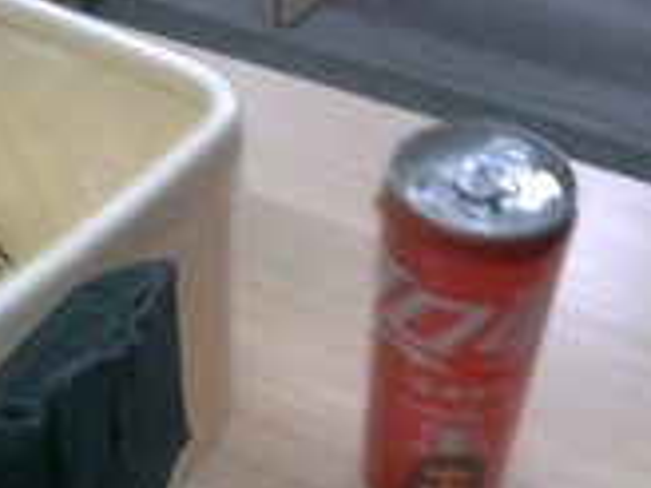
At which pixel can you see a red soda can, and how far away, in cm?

(470,319), 24.4 centimetres

